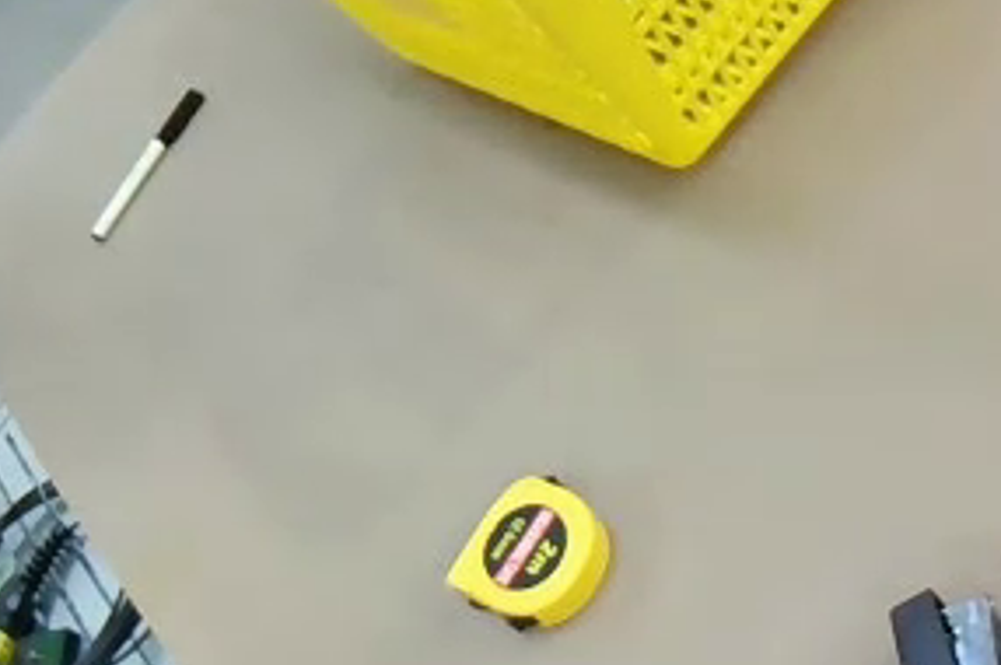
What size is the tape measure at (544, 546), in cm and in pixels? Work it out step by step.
Physical span ≈ 5.6 cm
Edge pixels: (502, 613), (575, 498)
Span in the image = √((575 - 502)² + (613 - 498)²) = 136 px
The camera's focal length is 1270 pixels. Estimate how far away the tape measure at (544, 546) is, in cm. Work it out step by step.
Depth = focal length × physical span / span in the image = 1270 × 5.6 / 136 = 52.3 cm
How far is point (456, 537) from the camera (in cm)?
57.3
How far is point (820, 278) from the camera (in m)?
0.551
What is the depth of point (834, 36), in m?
0.626
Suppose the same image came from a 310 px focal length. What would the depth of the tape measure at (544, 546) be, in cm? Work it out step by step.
Depth = focal length × physical span / span in the image = 310 × 5.6 / 136 = 12.8 cm
